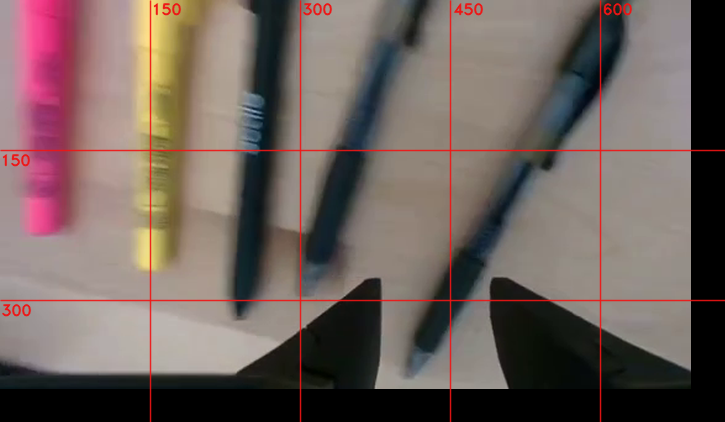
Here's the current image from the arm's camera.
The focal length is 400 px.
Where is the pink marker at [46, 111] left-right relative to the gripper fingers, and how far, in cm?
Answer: 12.3 left
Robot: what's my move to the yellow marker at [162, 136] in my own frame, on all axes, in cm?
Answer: 8.5 left, 3.7 up and 3.2 forward
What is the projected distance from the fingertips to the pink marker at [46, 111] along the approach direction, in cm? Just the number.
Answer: 3.6
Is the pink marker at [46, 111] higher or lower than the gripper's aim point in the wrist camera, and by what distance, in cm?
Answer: 4.5 up
